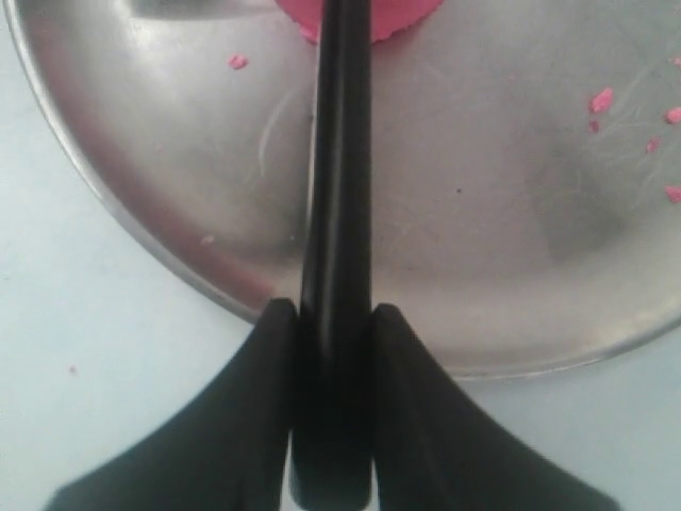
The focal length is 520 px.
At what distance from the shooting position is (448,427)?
0.075 meters

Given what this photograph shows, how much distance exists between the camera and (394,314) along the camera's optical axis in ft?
0.380

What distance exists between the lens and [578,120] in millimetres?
182

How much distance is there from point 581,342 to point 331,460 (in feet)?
0.327

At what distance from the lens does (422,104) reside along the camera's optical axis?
179 mm

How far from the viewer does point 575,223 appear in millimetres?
176

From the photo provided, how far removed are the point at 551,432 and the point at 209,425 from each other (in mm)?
137

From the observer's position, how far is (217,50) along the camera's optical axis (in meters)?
0.172

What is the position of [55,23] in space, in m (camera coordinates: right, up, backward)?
(-0.087, 0.064, -0.163)

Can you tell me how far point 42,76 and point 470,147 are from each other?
137 millimetres

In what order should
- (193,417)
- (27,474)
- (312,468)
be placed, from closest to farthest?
(193,417)
(312,468)
(27,474)

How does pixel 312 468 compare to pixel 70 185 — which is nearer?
pixel 312 468

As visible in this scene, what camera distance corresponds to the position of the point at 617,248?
176mm

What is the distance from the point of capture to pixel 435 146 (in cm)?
17.7

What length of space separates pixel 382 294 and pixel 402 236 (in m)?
0.020

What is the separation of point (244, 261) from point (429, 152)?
71mm

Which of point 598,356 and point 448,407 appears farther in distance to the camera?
point 598,356

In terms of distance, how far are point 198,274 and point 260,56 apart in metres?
0.073

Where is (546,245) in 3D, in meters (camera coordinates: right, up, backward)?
(0.069, -0.005, -0.174)

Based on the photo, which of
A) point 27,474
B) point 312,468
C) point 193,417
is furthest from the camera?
point 27,474

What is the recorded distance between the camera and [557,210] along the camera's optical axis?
0.579 ft

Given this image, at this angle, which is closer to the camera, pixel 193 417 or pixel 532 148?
pixel 193 417

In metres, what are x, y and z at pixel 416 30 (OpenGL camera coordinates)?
(0.027, 0.069, -0.181)
